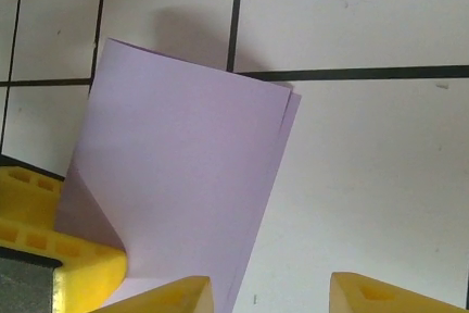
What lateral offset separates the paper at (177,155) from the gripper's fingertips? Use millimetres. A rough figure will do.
Left 36 mm
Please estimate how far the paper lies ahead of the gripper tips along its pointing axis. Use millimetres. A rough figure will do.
87 mm
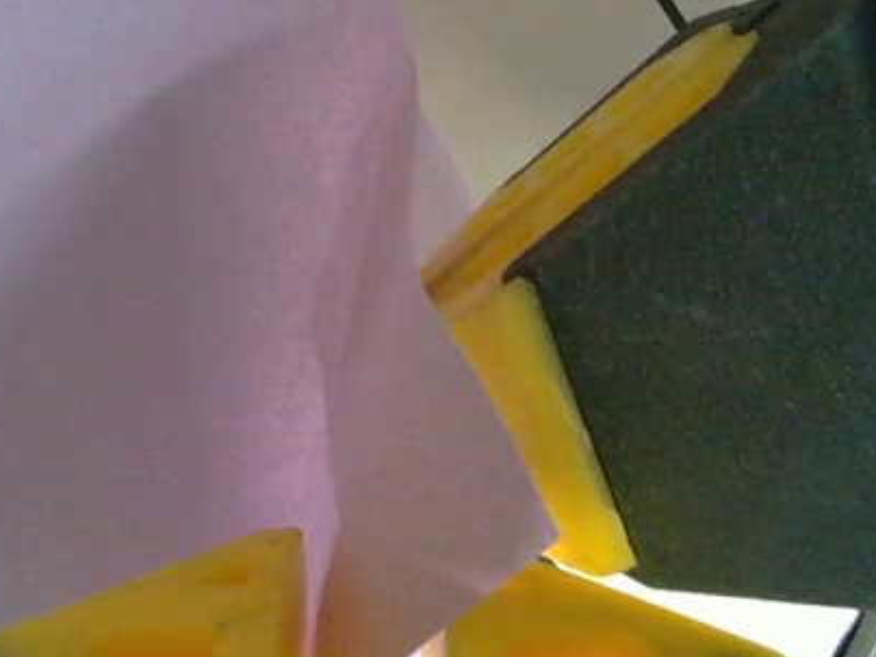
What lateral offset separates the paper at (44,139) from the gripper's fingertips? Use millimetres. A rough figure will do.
Left 43 mm
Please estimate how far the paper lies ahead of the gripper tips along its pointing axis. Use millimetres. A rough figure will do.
44 mm
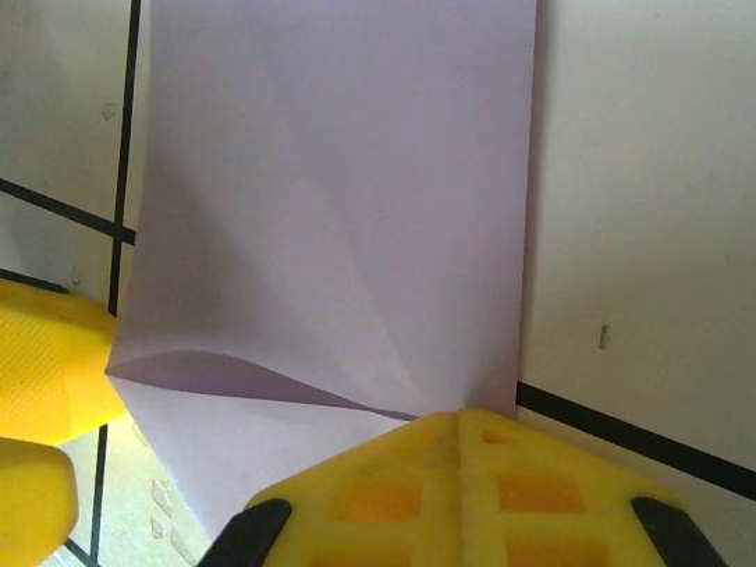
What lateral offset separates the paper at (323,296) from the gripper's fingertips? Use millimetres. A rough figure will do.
Left 26 mm
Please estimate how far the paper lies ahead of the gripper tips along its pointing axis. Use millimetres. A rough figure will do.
24 mm
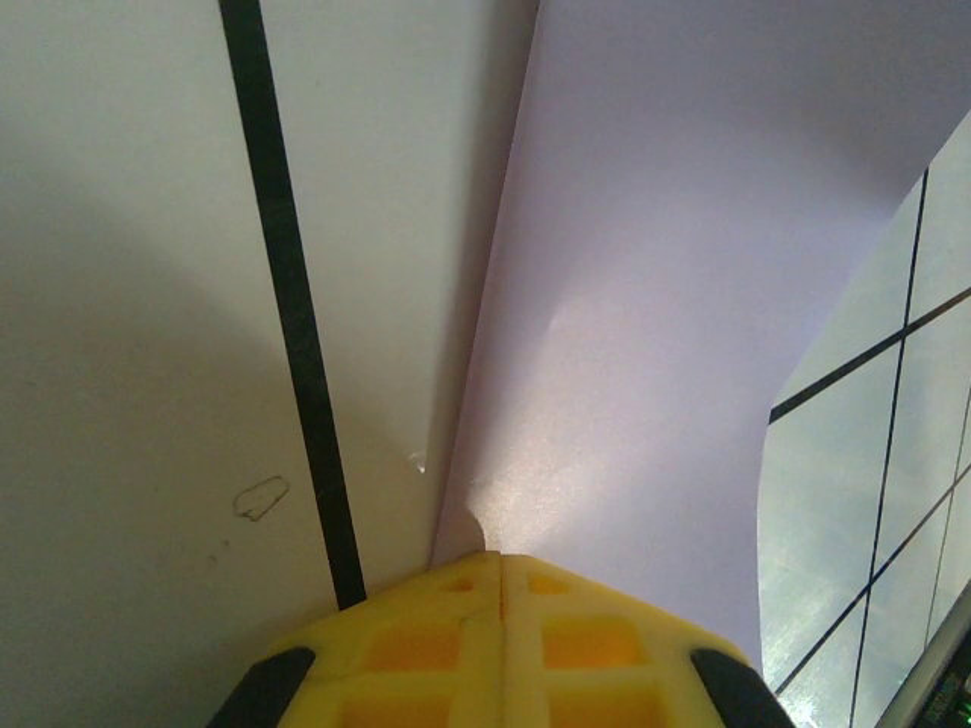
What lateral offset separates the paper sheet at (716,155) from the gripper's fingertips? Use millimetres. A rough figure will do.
Right 41 mm
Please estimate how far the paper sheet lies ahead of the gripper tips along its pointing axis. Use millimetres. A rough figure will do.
47 mm
